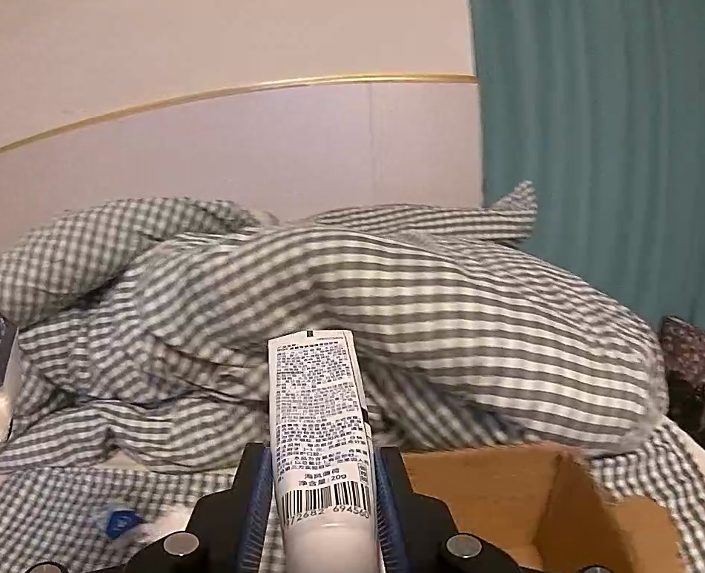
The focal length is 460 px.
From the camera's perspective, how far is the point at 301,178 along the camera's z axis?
4.490 feet

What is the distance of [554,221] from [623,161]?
0.383m

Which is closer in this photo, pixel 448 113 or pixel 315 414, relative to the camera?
pixel 315 414

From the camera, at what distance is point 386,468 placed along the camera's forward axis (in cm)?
11.0

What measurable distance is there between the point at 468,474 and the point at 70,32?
64.89 inches

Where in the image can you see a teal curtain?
(693, 139)

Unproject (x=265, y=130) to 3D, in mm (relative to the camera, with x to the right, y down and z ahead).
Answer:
(-256, -477, 1313)

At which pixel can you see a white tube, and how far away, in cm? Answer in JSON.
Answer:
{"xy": [322, 443], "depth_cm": 12.2}

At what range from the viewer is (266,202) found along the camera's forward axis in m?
1.391

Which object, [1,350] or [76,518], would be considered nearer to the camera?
[1,350]

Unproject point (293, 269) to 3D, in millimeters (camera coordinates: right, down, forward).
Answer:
(-64, -19, 500)

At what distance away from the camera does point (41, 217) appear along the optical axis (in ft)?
4.422

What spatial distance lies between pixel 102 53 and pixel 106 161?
374mm

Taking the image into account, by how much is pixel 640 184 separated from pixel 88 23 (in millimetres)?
2009

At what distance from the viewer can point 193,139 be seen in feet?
4.298

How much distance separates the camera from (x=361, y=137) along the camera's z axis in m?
1.333

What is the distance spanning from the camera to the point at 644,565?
23.4cm

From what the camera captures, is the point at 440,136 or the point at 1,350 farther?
the point at 440,136

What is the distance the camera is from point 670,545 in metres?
0.234
